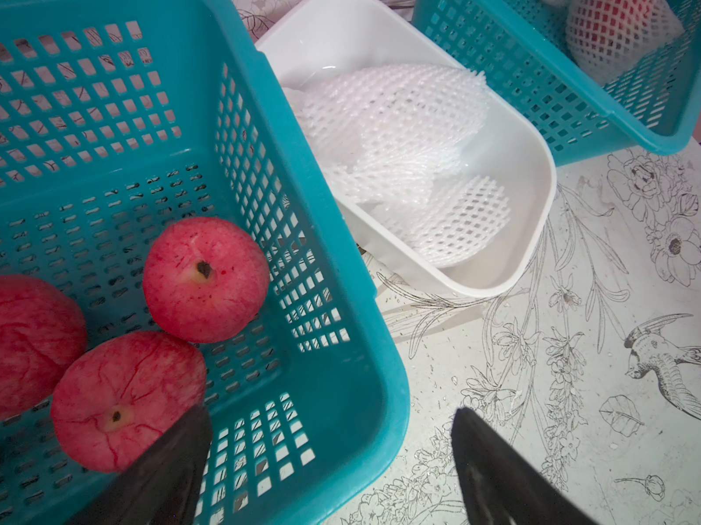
gripper move to the white tray near (331, 37) (L/R, U/D, F/B): left by 0.1 inches, up by 5.3 inches and forward by 10.1 inches
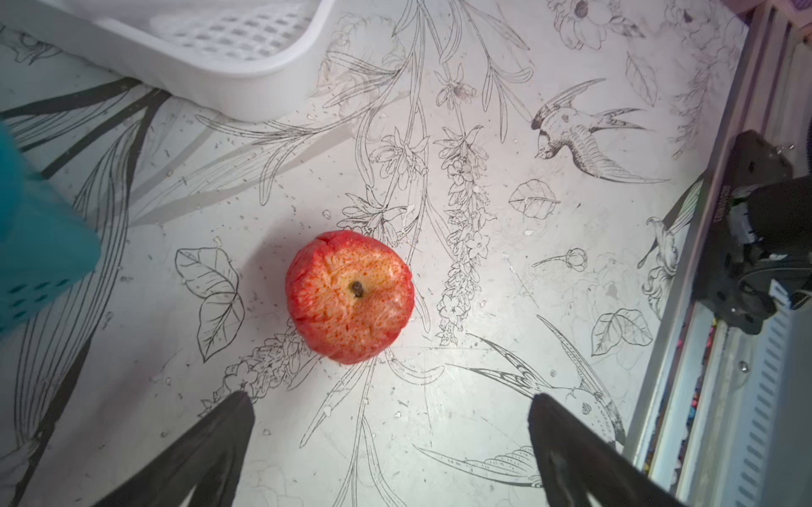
gripper move to the red apple near (348, 280) (L/R, U/D, F/B): left by 0.9 inches, up by 0.5 inches and forward by 2.2 inches
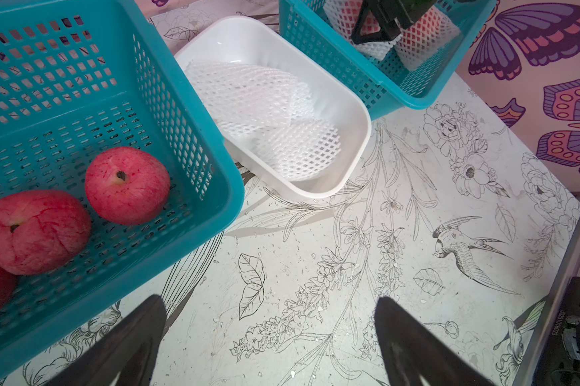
gripper move to the white tray near (236, 40) (L/R, U/D, F/B): left by 2.0 inches, up by 4.4 inches and forward by 12.2 inches
